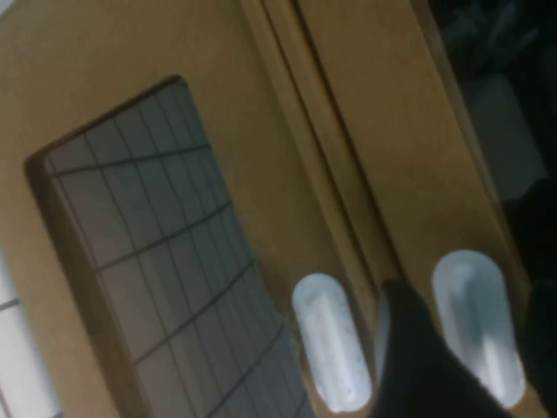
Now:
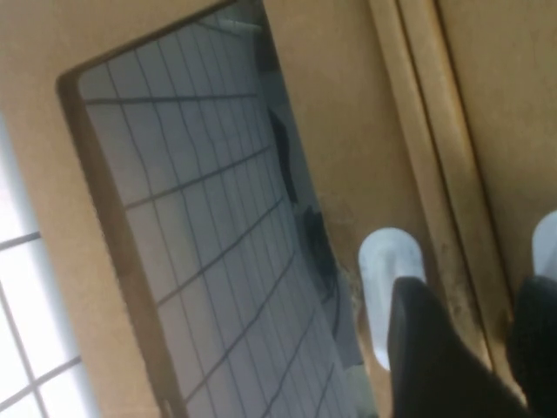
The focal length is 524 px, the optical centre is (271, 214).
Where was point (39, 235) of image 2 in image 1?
[19, 301]
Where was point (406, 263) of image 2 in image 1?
[334, 304]
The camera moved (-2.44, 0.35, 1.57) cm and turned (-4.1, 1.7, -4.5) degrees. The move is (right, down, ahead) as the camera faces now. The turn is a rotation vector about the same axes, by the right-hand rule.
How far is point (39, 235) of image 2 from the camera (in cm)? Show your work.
Same point in image 1: (19, 301)
Lens distortion: small
Without the rotation = (19, 301) rotated by (4.1, -1.7, 4.5) degrees = (-3, 243)
Parallax in x = -3 - 39 = -42 px
Pixels from centre = -3 - 271 = -274 px
Depth = (focal length * move right - pixels from centre * move ahead) / parallax = (524 * (-2.44) - (-274) * 1.57) / (-42) = (-1278.56 - (-430.18)) / (-42) = -848.38 / (-42) = 20.2 cm
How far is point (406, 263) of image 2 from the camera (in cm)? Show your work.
Same point in image 1: (334, 304)
Lens distortion: small
Without the rotation = (334, 304) rotated by (4.1, -1.7, 4.5) degrees = (312, 270)
Parallax in x = 312 - 406 = -94 px
Pixels from centre = 312 - 271 = 41 px
Depth = (focal length * move right - pixels from centre * move ahead) / parallax = (524 * (-2.44) - 41 * 1.57) / (-94) = (-1278.56 - 64.37) / (-94) = -1342.93 / (-94) = 14.3 cm
